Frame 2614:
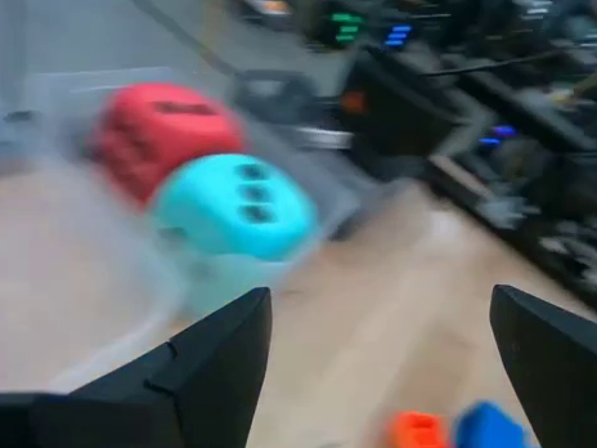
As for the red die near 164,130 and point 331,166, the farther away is point 331,166.
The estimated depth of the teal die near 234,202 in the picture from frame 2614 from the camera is 25.6 cm.
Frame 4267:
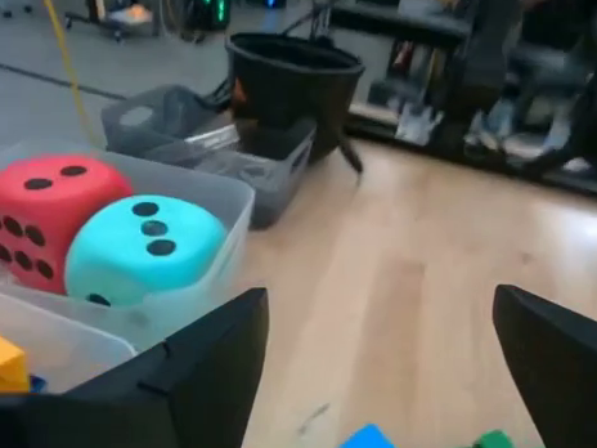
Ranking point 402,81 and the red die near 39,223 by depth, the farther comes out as point 402,81.
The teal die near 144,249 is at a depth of 26.6 cm.
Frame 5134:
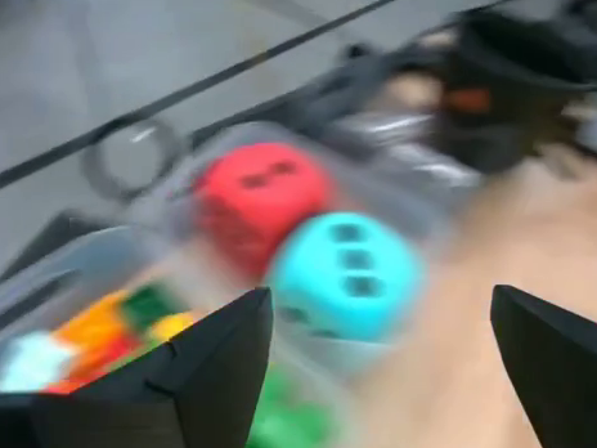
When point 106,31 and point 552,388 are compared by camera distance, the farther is point 106,31.
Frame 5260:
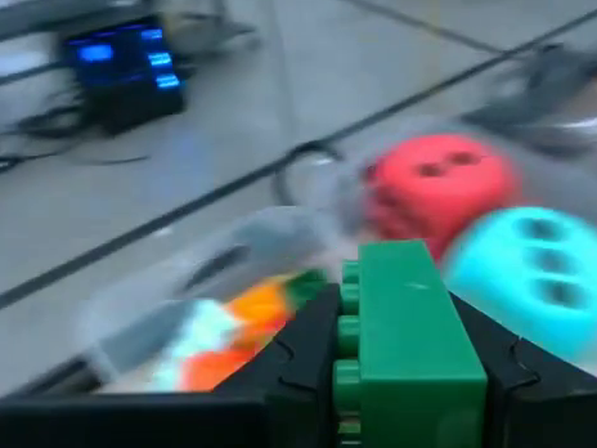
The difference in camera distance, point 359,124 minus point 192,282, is 172.5 cm.
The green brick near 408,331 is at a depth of 7.3 cm.
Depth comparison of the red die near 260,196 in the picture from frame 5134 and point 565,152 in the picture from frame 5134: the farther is point 565,152 in the picture from frame 5134.
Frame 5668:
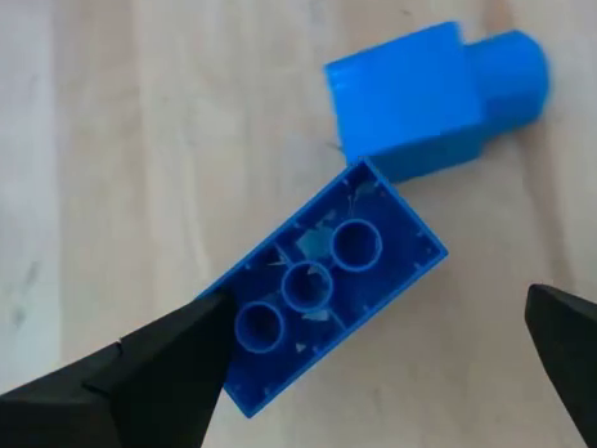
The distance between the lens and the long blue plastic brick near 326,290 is 10.5 cm.
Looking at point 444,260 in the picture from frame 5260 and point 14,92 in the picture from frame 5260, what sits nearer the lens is point 444,260 in the picture from frame 5260.
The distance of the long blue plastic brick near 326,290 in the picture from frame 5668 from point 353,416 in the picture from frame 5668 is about 5.5 cm.
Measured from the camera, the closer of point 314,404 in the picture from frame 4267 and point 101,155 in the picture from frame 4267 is point 314,404 in the picture from frame 4267.
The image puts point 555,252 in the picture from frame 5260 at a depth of 20.8 cm.
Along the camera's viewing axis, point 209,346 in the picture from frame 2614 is 7.4 cm out.
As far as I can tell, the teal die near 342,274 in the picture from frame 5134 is 26.0 cm from the camera.
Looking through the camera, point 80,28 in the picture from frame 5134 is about 215.1 cm away.
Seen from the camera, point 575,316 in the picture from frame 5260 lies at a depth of 18.3 cm.
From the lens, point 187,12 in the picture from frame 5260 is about 288.5 cm away.
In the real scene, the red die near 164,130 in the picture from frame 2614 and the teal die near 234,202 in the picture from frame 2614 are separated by 7.7 cm, point to point.
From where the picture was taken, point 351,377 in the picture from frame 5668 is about 13.6 cm away.
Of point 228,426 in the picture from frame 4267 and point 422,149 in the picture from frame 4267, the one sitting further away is point 422,149 in the picture from frame 4267.
